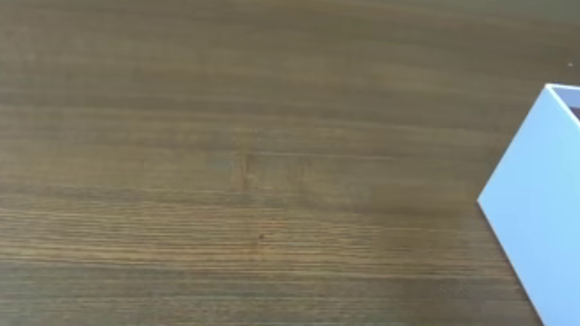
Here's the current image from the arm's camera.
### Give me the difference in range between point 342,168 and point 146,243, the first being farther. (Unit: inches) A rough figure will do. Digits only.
4

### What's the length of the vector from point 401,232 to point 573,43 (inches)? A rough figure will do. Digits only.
16

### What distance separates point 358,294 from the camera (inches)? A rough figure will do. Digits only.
12

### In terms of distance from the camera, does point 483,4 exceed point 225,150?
Yes.

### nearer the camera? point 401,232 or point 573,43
point 401,232

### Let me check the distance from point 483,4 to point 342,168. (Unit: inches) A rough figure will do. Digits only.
15

